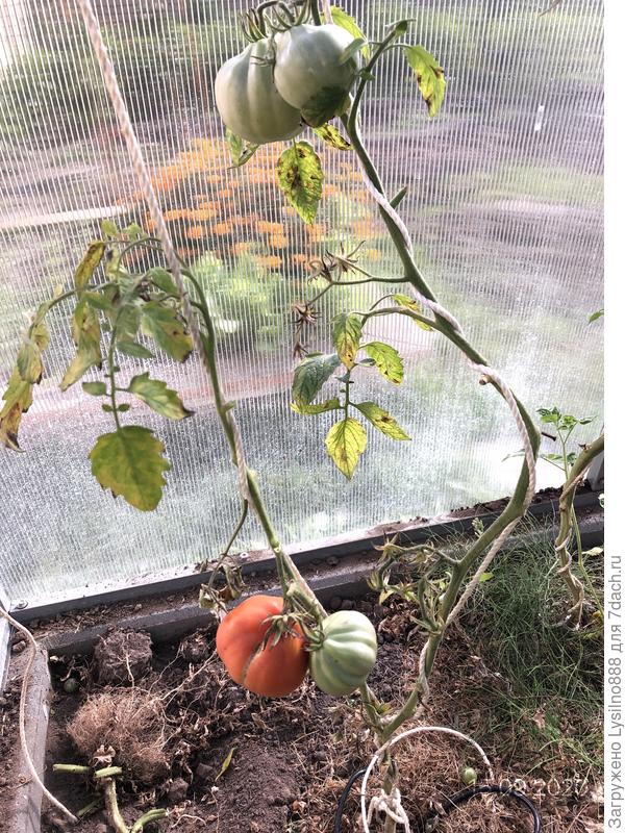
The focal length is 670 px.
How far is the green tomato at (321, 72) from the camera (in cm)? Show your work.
Opposite edges: (301, 24), (301, 110)
Physical size ≈ 7.7 cm
Apparent size = 110 - 24 = 86 px
Distance = focal length · physical size / apparent size = 670 · 7.7 / 86 = 60.0 cm
